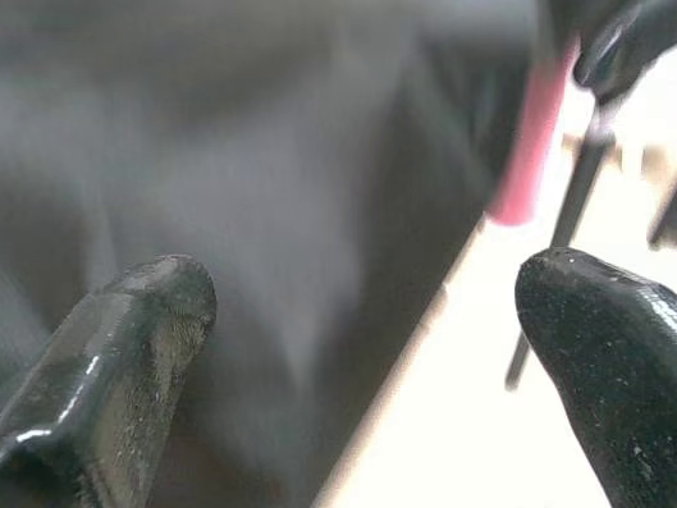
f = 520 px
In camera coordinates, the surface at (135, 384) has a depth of 66 mm.
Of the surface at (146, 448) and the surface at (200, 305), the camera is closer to the surface at (146, 448).
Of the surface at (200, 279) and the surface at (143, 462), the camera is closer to the surface at (143, 462).
